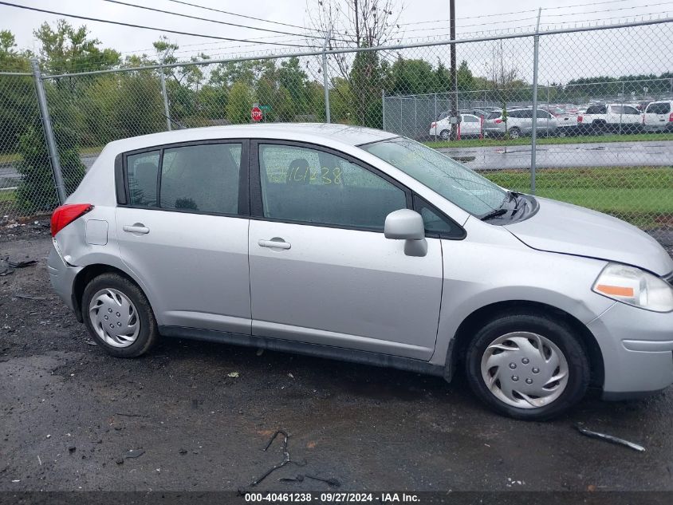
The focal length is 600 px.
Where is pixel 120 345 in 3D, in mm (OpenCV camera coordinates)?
(-1683, 725, 4683)

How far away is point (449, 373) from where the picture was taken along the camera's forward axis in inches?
145

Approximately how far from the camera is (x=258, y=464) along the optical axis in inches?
129

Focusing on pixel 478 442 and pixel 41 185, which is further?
pixel 41 185

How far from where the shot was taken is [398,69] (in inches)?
351

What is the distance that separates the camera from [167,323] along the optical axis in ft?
14.7

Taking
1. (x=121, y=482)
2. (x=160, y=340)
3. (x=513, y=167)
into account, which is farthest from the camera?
(x=513, y=167)

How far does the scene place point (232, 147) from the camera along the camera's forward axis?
14.0 feet

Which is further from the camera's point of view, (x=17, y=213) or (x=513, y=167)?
(x=17, y=213)

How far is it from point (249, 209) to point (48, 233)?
22.5ft

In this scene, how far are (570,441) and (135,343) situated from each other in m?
3.14

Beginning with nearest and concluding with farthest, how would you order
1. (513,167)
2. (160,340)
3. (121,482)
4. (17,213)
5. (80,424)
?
(121,482) < (80,424) < (160,340) < (513,167) < (17,213)

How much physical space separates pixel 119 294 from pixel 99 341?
452mm

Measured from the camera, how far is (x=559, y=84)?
7404mm

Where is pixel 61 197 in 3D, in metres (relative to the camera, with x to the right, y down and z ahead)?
(-4.67, -0.93, 10.23)

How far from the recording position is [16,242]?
9130 mm

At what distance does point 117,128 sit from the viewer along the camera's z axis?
1052cm

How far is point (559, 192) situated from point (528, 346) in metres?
7.05

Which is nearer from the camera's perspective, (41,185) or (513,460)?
(513,460)

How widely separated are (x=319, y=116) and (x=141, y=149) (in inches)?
177

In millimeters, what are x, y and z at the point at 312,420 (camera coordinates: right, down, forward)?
(-146, 1037, 3732)

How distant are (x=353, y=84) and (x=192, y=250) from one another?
570cm

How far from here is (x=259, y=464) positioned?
328 cm
